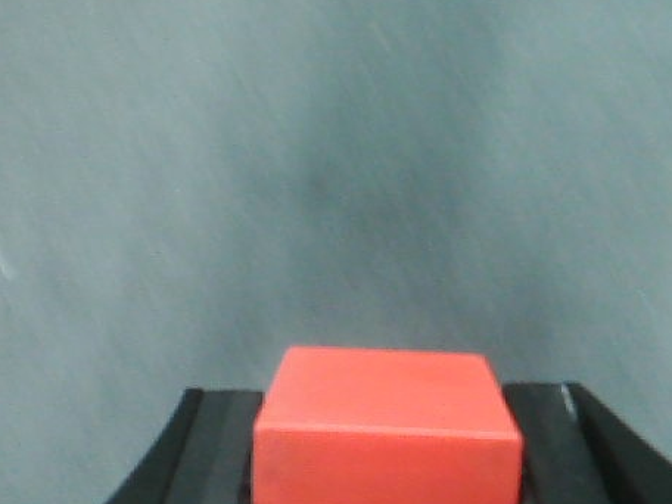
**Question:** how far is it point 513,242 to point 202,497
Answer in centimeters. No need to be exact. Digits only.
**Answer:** 17

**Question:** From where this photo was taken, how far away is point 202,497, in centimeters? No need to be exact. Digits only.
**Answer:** 9

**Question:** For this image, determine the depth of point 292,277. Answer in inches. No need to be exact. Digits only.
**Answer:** 9

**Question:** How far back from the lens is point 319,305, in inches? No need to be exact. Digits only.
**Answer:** 9

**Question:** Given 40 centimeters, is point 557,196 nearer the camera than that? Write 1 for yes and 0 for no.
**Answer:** 1

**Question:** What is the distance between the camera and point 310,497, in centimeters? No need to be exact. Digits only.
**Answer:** 10

